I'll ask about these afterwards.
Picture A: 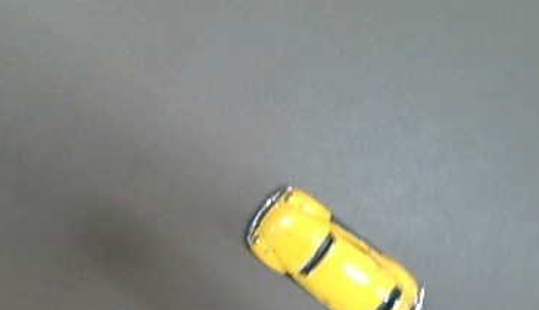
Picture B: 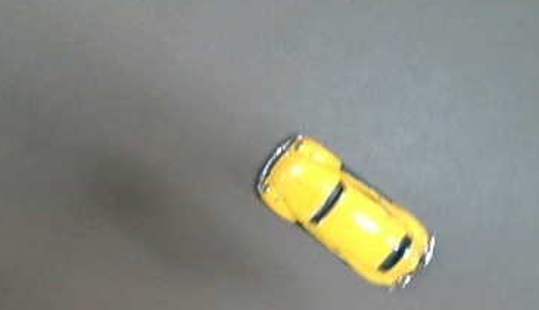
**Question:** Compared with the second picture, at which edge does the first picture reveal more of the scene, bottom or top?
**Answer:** top

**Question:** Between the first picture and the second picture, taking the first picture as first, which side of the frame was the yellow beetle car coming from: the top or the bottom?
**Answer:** the bottom

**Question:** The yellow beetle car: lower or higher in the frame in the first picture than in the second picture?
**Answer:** lower

